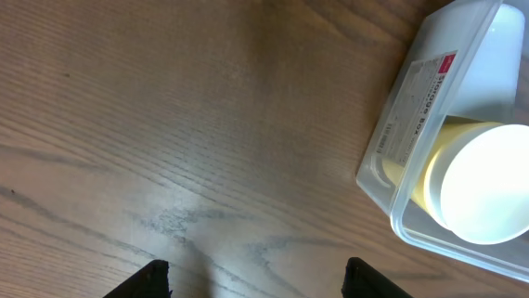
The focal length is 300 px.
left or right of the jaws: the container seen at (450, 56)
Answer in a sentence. Horizontally, the container seen at (450, 56) is offset from the gripper to the right.
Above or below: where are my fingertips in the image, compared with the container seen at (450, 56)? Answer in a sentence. The fingertips appear below the container seen at (450, 56) in the image.
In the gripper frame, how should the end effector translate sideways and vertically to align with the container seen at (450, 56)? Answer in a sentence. It's 13.0 cm to the right and 5.2 cm up in the gripper's frame.
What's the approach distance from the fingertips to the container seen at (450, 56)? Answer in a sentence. For the fingertips to be even with the container seen at (450, 56), the arm must advance 13.4 cm.
